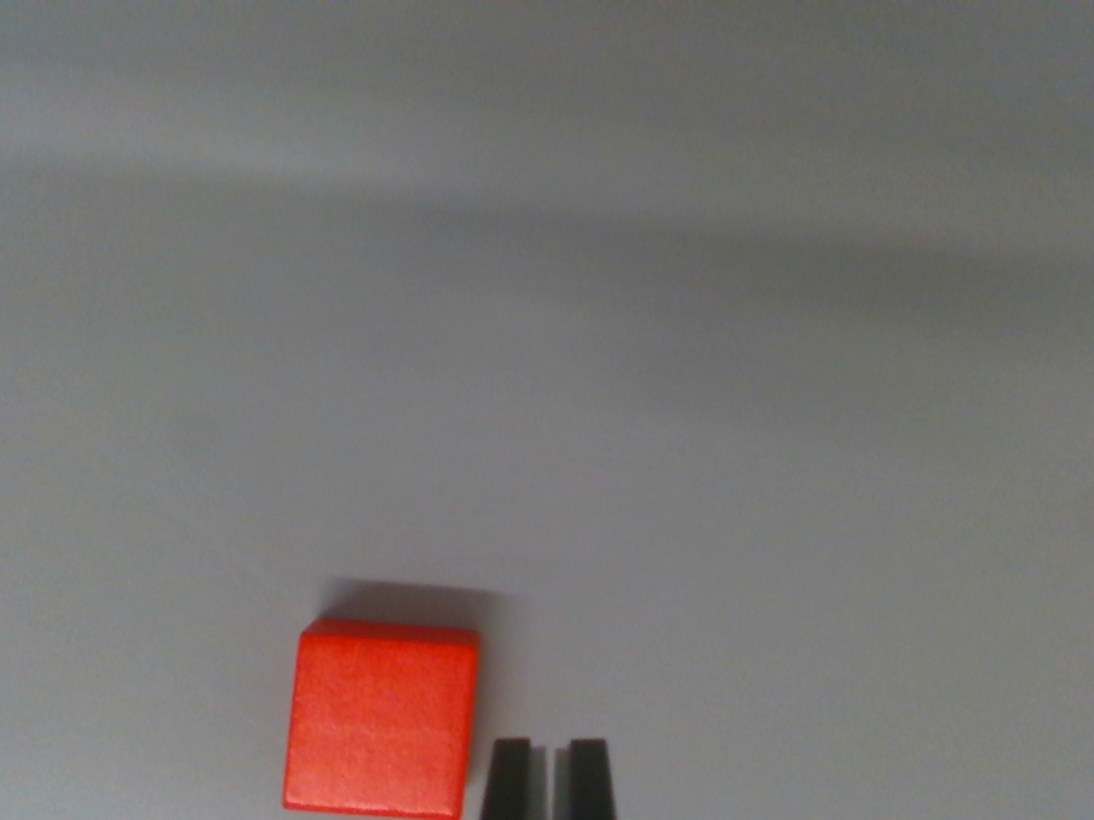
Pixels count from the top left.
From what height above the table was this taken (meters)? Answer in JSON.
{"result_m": 0.28}

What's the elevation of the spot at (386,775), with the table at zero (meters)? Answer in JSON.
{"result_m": 0.02}

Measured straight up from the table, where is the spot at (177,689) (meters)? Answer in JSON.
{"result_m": 0.00}

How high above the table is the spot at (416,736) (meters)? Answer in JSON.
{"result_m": 0.02}

